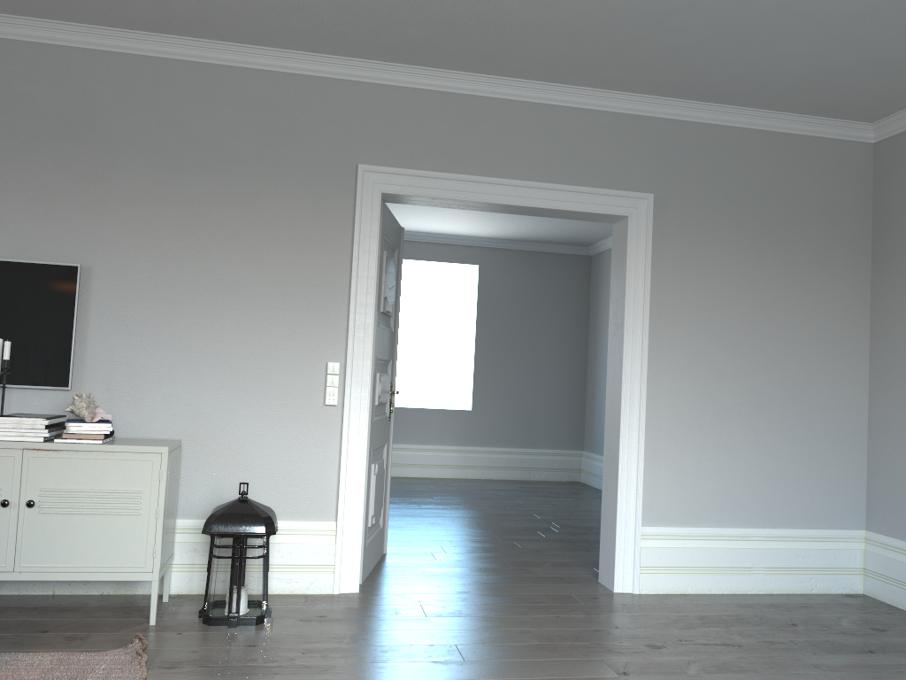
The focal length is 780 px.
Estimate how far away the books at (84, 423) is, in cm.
348.7
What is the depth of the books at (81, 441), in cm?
348.2
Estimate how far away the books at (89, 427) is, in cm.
348.7
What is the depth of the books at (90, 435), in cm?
350.1
